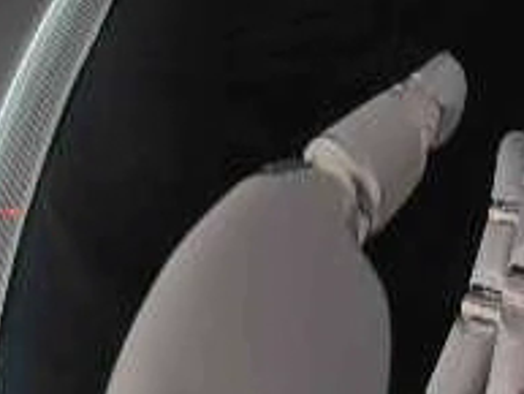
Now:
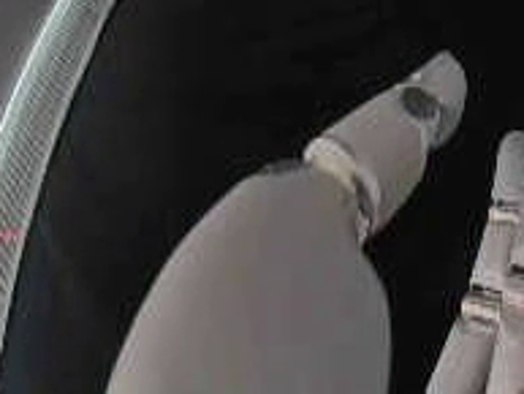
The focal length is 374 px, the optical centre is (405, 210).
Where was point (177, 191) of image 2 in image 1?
[179, 176]
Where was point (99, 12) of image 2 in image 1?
out of view
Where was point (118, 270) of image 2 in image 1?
[117, 250]
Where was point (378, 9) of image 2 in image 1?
[382, 7]
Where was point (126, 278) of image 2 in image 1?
[125, 259]
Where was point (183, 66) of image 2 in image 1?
[187, 52]
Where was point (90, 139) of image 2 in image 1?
[94, 120]
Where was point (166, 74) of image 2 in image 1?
[171, 60]
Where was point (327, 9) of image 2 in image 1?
[332, 4]
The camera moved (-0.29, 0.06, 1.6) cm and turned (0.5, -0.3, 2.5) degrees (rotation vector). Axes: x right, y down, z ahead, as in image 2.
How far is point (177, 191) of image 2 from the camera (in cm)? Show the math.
Match in image 1: (179, 176)
Lens distortion: too large to triangulate
Depth by eye ≈ 76.8 cm
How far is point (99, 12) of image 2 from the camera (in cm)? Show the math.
Match in image 1: out of view, so can't triangulate
Depth by eye ≈ 111.7 cm
